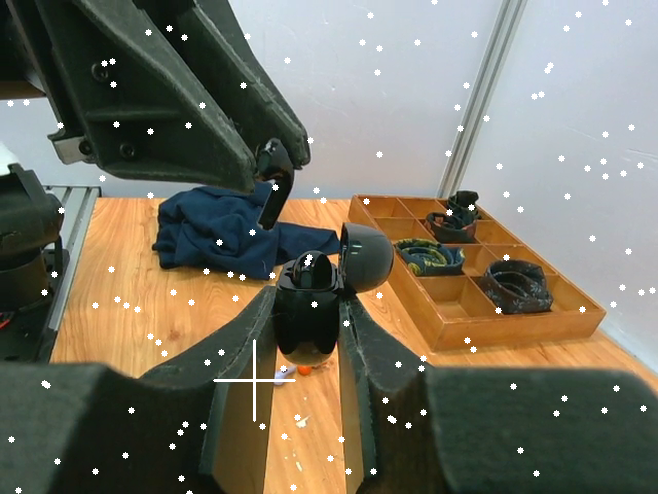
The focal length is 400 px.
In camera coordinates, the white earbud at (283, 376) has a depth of 41.1 cm.
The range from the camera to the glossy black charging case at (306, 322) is 12.3 cm.
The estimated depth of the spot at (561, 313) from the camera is 52.2 cm.
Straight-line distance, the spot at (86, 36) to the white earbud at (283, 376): 34.4 cm.
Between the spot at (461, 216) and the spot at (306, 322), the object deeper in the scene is the spot at (461, 216).
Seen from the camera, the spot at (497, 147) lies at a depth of 80.7 cm.
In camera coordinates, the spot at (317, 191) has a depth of 83.8 cm.
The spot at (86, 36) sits 14.2 cm from the camera.
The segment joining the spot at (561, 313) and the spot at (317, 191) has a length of 49.8 cm.
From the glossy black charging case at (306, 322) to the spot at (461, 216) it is 61.6 cm.
